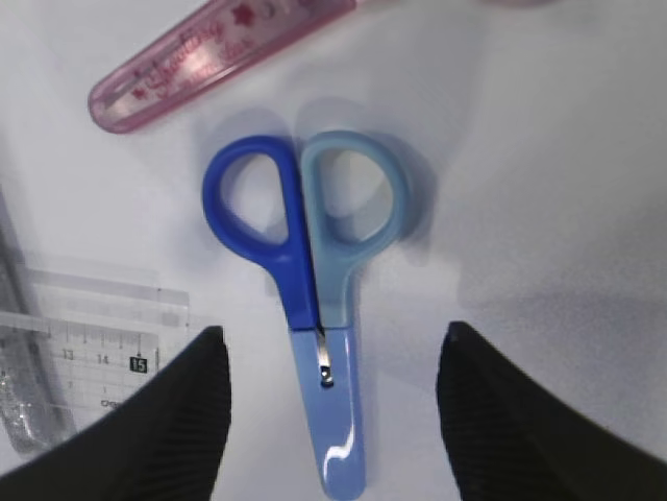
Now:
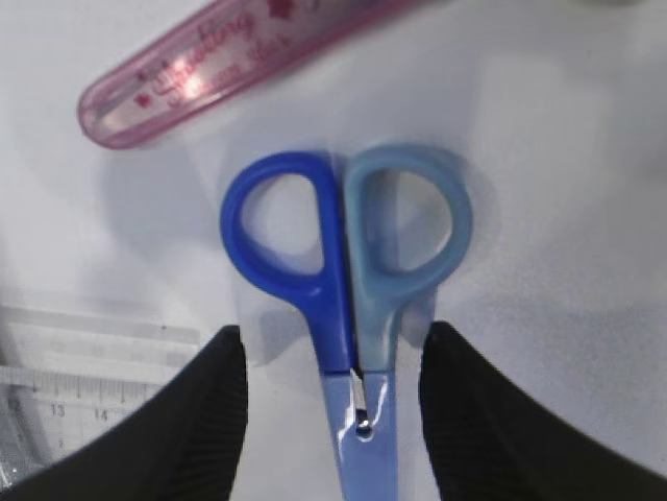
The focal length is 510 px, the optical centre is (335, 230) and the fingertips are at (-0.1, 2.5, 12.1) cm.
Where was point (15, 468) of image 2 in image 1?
[32, 407]
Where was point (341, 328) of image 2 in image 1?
[305, 290]
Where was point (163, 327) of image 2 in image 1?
[158, 289]
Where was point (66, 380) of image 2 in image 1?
[74, 328]
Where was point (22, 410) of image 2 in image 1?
[39, 354]
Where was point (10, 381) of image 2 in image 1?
[31, 328]
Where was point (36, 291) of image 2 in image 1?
[54, 256]
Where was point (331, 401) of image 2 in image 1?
[298, 355]
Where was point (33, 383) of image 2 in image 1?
[49, 330]
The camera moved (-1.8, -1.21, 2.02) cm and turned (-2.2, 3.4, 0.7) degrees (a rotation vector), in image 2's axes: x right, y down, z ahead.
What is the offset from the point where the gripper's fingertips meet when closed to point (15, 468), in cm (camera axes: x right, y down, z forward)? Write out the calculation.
In image 1: (32, 407)
Lens distortion: small
With the camera's turn undone = (32, 407) rotated by (2.2, -3.4, -0.7) degrees = (-4, 396)
Parallax in y = 396 - 468 = -72 px
Pixels from centre = 396 - 230 = 166 px
Depth = (focal length × move down - pixels from centre × move ahead) / parallax = (510 × (-1.21) - 166 × 2.02) / (-72) = (-617.1 - 335.32) / (-72) = -952.42 / (-72) = 13.2 cm
Right of the camera = (x - centre x) × depth / focal length = (15 - 335) × 13.2 / 510 = -8.3 cm
Down from the camera = (y - centre y) × depth / focal length = (468 - 230) × 13.2 / 510 = 6.2 cm
Offset = (right, down, depth) - fingertips = (-8.3, 6.2, 13.2) - (-0.1, 2.5, 12.1) = (-8.2, 3.7, 1.1) cm
Is that point where the fingertips would close? no
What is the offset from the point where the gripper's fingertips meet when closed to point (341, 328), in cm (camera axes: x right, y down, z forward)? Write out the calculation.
In image 1: (305, 290)
Lens distortion: small
With the camera's turn undone = (305, 290) rotated by (2.2, -3.4, -0.7) degrees = (275, 271)
Parallax in x = 275 - 341 = -66 px
Pixels from centre = 275 - 335 = -60 px
Depth = (focal length × move right - pixels from centre × move ahead) / parallax = (510 × (-1.8) - (-60) × 2.02) / (-66) = (-918 - (-121.2)) / (-66) = -796.8 / (-66) = 12.1 cm
Right of the camera = (x - centre x) × depth / focal length = (341 - 335) × 12.1 / 510 = 0.1 cm
Down from the camera = (y - centre y) × depth / focal length = (328 - 230) × 12.1 / 510 = 2.3 cm
Offset = (right, down, depth) - fingertips = (0.1, 2.3, 12.1) - (-0.1, 2.5, 12.1) = (0.2, -0.2, 0.0) cm
Is that point where the fingertips would close? yes
